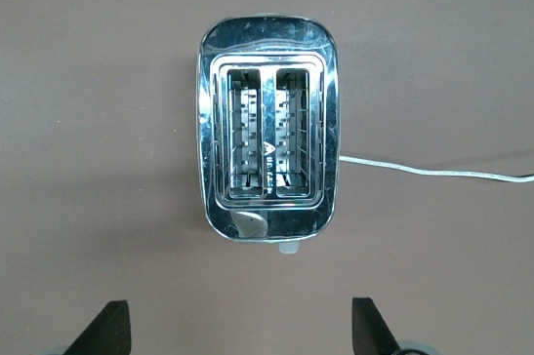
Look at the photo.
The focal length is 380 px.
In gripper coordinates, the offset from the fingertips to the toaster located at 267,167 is 1 inch to the right, 1 inch up and 10 inches forward.
